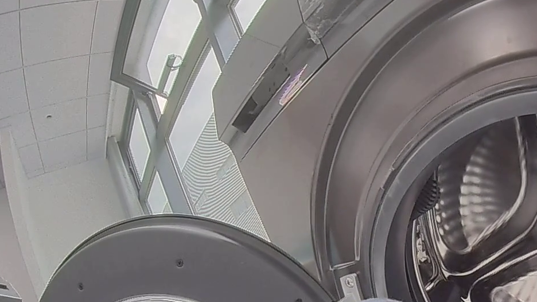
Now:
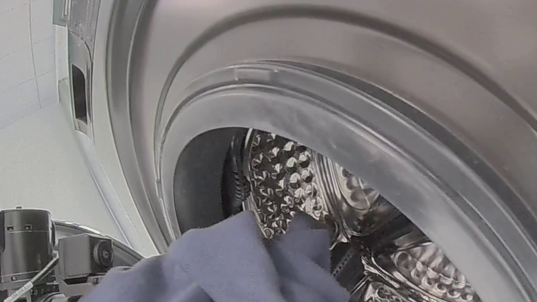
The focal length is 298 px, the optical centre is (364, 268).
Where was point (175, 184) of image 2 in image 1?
[423, 169]
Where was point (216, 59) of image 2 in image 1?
out of view
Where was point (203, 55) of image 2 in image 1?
[535, 64]
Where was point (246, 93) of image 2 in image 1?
out of view
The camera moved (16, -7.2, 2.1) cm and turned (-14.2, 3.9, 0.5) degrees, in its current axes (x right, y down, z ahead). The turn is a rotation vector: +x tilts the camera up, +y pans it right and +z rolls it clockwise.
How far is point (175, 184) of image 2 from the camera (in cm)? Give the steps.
In image 1: (423, 169)
Lens distortion: too large to triangulate
Estimated depth ≈ 17.9 cm
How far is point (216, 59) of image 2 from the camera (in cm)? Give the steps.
In image 1: out of view, so can't triangulate
Estimated depth ≈ 9.3 cm
